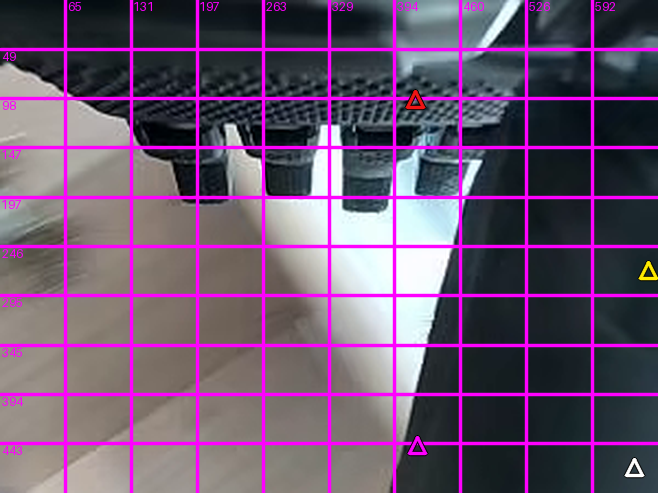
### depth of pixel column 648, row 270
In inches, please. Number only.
1.8

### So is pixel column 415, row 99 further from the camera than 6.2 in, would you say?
no

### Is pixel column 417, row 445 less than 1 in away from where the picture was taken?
no

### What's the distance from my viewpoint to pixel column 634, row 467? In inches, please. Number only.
1.9

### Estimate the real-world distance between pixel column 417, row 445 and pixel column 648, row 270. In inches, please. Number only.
1.2

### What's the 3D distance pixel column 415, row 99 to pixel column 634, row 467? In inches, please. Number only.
1.6

